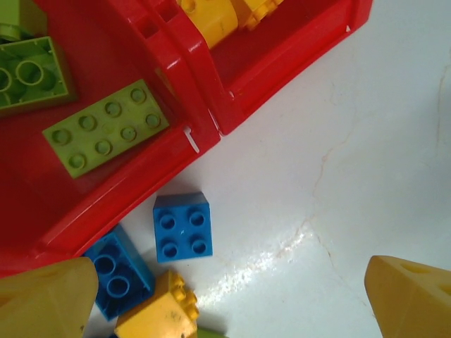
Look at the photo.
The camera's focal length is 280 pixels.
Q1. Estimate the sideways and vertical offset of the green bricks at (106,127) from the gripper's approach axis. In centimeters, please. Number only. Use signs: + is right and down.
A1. -6.9, -2.6

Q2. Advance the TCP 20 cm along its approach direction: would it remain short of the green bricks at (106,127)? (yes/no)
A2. No

